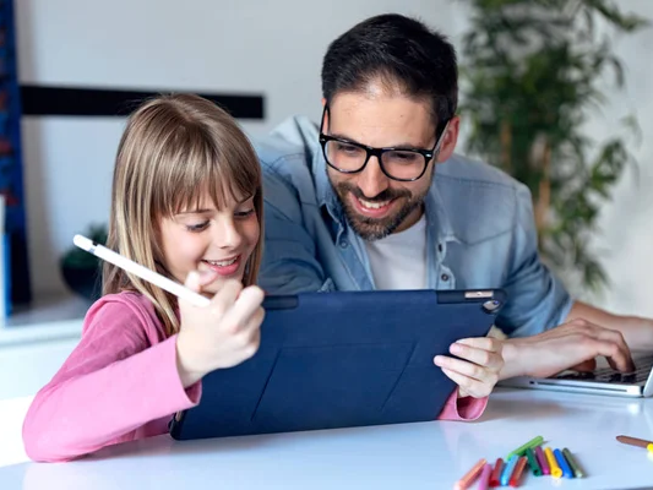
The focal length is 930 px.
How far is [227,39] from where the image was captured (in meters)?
2.86

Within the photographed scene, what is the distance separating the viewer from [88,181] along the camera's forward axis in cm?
266

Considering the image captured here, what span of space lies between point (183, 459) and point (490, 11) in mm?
2640

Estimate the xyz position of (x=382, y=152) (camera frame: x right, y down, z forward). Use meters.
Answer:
(0.09, -0.15, 1.47)

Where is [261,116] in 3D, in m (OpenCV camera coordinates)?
(-0.20, -0.40, 2.91)

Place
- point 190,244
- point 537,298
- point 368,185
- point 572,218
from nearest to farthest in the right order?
point 190,244, point 368,185, point 537,298, point 572,218

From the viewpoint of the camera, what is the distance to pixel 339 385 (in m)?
1.03

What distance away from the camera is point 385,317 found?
983 mm

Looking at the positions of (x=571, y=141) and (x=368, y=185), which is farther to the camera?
(x=571, y=141)

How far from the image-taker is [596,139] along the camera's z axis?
3.45 m

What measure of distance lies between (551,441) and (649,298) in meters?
2.41

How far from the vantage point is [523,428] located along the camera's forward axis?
1096 mm

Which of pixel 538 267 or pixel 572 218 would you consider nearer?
pixel 538 267

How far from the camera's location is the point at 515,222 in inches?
70.2

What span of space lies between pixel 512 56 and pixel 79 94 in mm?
1672

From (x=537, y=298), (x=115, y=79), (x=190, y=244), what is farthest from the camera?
(x=115, y=79)

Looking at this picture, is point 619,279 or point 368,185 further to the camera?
point 619,279

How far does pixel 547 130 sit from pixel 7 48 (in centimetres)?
179

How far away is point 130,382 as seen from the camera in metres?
0.93

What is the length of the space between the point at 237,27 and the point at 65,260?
922 mm

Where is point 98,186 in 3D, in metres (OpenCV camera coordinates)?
(-0.65, -0.17, 2.67)

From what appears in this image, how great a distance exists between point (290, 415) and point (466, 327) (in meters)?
0.22

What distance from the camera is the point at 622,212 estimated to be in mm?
3346
